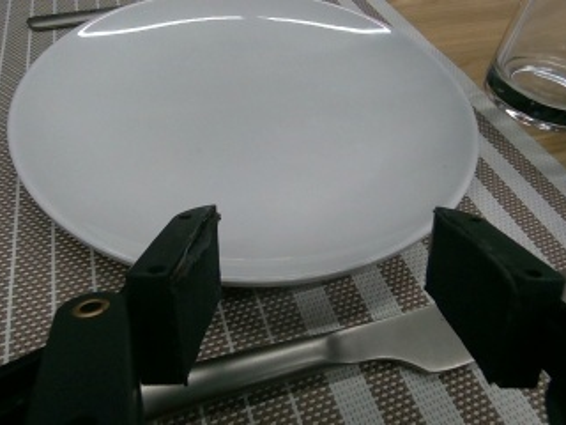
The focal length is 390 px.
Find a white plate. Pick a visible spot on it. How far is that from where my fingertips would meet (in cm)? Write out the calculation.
Where the fingertips would meet: at (320, 237), depth ≈ 11.4 cm
White plate: at (266, 108), depth ≈ 23.5 cm
Ahead = object depth − fingertip depth = 23.5 − 11.4 = 12.1 cm
Right of the fingertips ≈ -2.3 cm
Down from the fingertips ≈ -7.1 cm
Distance = √(ahead² + right² + down²) = √(12.1² + (-2.3)² + (-7.1)²) = 14.2 cm
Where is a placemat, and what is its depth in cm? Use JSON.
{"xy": [0, 266], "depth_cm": 15.2}
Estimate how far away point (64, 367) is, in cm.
5.3
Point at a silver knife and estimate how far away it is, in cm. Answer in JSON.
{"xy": [413, 340], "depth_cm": 13.8}
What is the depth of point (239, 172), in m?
0.198
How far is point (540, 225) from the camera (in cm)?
18.3
